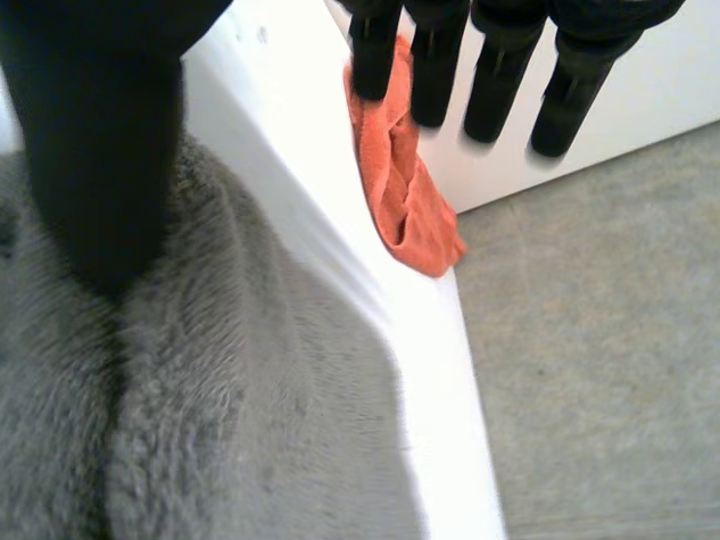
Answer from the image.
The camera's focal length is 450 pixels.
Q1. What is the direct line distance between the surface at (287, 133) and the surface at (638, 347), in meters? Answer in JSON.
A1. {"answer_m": 0.580}

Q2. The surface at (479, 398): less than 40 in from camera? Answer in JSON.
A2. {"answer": true}

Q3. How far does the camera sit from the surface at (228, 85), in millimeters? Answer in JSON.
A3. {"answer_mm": 282}

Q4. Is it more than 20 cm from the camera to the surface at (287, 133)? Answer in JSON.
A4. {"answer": true}

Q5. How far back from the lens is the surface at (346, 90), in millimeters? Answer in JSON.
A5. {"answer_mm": 528}

